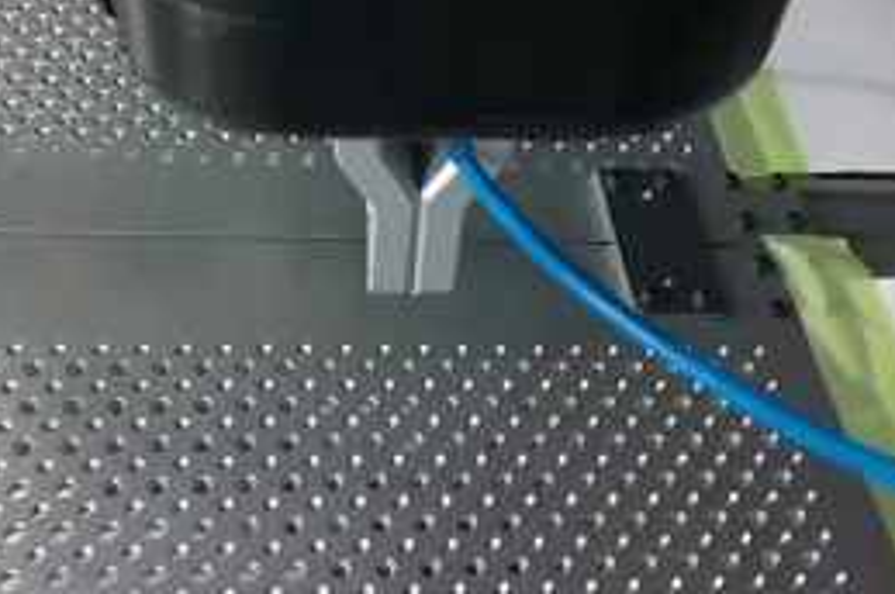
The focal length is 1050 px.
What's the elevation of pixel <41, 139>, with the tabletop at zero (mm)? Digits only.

0

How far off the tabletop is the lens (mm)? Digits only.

457

